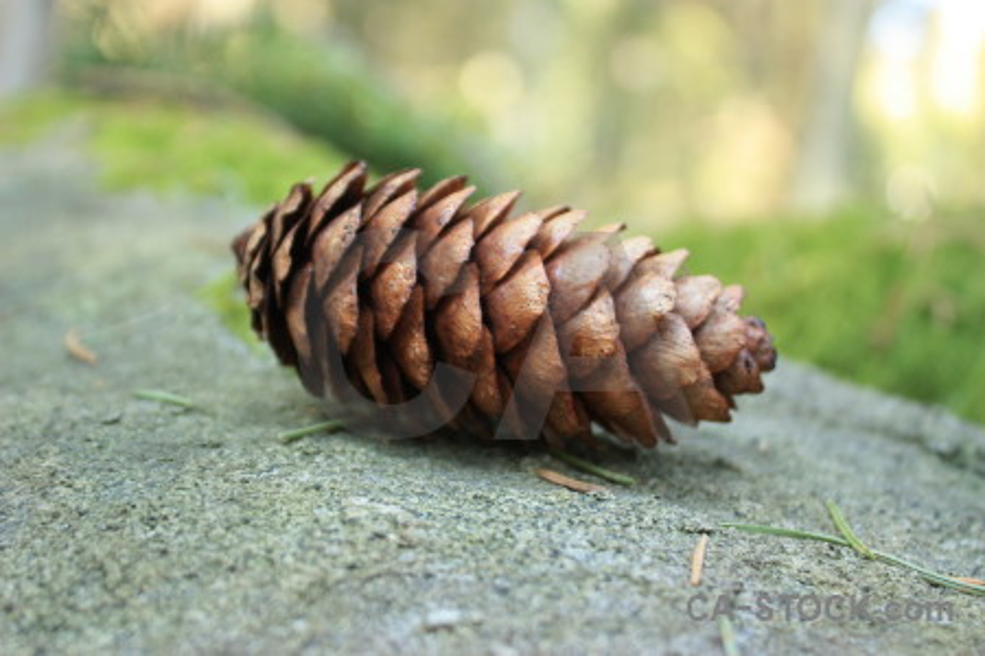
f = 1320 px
The longest measurement of the pine cone located at x=491, y=315 is around 5.2cm.
The span of the pine cone located at x=491, y=315 from edge to edge is 2.3cm.
The distance separating the pine needle located at x=592, y=469 and the pine cone located at x=491, y=315 is roughly 1.8cm.
